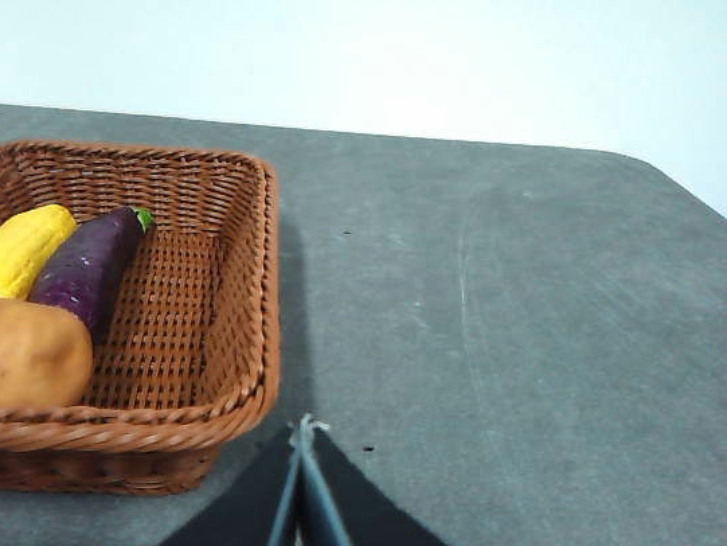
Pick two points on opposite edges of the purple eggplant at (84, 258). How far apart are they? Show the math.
True span ≈ 3.5 cm
Edges: (60, 245), (120, 279)
Span in pixels = √((120 - 60)² + (279 - 245)²) = 69 px
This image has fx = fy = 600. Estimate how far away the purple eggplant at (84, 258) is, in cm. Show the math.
Depth = focal length · true span / span in pixels = 600 · 3.5 / 69 = 30.4 cm
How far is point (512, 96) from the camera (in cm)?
68.8
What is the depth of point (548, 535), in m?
0.258
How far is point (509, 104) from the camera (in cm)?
69.3
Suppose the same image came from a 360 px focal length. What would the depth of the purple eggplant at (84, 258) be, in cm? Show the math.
Depth = focal length · true span / span in pixels = 360 · 3.5 / 69 = 18.3 cm
